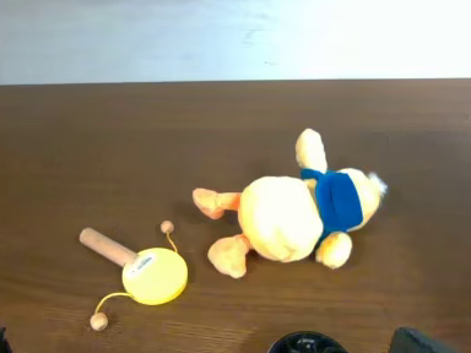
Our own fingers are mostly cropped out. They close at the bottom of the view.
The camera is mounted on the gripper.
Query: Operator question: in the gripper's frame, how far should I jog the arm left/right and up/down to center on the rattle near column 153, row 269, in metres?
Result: Move the gripper 0.038 metres to the left and 0.103 metres down.
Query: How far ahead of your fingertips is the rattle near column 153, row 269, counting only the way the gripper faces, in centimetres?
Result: Close to 18.6 centimetres.
